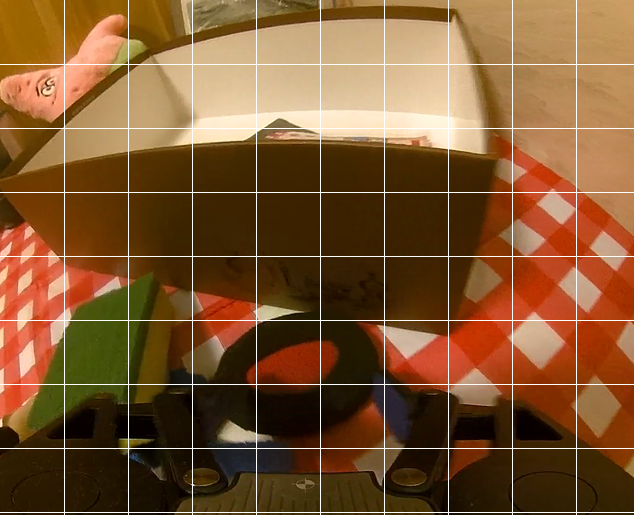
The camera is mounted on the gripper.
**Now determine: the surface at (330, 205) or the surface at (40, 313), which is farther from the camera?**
The surface at (40, 313).

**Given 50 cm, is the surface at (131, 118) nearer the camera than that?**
Yes.

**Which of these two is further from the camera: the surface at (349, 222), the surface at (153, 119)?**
The surface at (153, 119).

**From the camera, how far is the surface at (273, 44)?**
31 cm.

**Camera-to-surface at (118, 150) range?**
33 cm.

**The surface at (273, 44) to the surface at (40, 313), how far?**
34 cm.

